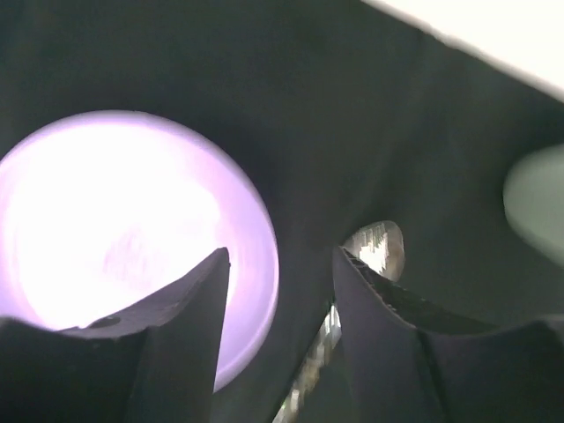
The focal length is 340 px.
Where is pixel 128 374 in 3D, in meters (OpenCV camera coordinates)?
(-0.025, 0.025, 0.054)

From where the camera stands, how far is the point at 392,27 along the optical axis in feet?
0.728

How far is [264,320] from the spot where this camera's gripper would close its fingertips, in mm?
104

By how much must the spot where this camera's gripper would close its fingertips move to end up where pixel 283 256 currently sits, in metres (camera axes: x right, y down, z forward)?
(0.002, 0.012, 0.103)

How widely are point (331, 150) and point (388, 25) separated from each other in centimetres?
8.7

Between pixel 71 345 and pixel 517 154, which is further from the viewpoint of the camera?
pixel 517 154

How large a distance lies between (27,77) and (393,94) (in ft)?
0.792

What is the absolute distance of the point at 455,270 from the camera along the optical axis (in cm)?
25.9

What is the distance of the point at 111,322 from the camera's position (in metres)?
0.074

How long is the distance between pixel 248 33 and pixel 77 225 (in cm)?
17.4

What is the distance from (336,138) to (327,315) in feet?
0.431

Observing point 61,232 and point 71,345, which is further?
point 61,232

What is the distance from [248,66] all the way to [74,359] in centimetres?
21.4

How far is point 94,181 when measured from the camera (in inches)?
9.00

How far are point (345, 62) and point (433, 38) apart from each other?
0.195ft

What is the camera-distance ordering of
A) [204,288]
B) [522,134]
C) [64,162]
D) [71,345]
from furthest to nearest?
[522,134]
[64,162]
[204,288]
[71,345]

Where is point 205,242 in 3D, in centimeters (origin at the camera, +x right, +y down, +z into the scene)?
(-5.4, 1.9, 24.2)

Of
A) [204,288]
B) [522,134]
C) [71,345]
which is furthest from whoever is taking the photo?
[522,134]

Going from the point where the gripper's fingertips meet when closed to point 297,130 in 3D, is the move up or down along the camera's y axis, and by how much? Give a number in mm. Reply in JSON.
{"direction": "up", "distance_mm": 75}

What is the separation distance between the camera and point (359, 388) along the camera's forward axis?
9.9 centimetres

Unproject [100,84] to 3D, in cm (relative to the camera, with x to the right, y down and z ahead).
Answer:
(-12.0, -8.7, 22.4)

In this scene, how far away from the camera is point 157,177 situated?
22.9 cm

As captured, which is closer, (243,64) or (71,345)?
(71,345)

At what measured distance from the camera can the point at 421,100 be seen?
9.12 inches

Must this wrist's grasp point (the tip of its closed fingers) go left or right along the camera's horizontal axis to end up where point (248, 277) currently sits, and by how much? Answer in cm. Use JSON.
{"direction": "left", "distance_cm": 2.3}

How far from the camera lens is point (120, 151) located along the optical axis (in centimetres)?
21.9

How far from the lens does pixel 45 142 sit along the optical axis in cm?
20.6
